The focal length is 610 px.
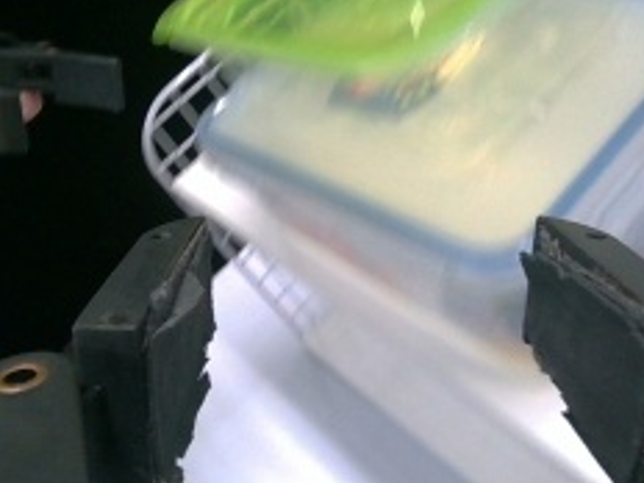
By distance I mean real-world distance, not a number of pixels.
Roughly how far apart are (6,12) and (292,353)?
78.9 cm

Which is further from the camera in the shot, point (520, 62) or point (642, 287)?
point (520, 62)

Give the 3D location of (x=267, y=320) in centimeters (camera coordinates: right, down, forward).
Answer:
(-5.1, 7.5, 57.5)

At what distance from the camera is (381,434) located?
440 millimetres

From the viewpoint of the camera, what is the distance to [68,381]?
0.065 m

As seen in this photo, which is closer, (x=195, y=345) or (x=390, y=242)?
(x=195, y=345)

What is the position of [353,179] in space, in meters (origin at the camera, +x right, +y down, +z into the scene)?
(0.011, -0.021, 0.204)

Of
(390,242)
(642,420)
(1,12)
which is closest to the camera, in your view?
(642,420)

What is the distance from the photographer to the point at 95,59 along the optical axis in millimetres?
285

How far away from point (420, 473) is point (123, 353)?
37.9 cm

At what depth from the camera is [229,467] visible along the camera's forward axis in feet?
1.594

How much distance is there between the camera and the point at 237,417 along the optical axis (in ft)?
1.692

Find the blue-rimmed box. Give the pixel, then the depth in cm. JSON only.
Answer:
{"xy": [509, 129], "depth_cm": 18.3}

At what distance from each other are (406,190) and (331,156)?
42 mm

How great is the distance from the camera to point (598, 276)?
0.274 feet

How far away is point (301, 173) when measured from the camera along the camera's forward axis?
22.2cm

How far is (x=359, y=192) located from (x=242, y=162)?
0.072 m

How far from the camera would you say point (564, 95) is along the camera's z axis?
18.1 cm
